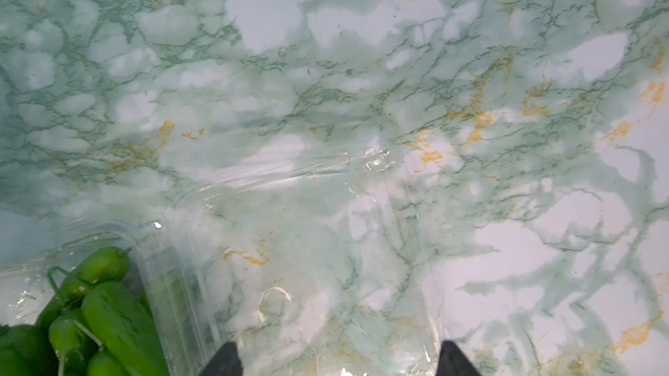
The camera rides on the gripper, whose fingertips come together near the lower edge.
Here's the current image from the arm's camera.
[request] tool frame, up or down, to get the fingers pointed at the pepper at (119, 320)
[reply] Down.
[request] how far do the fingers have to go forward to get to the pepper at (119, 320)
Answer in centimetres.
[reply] Approximately 6.0 centimetres.
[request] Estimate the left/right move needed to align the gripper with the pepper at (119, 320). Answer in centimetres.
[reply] 10.5 centimetres to the left.
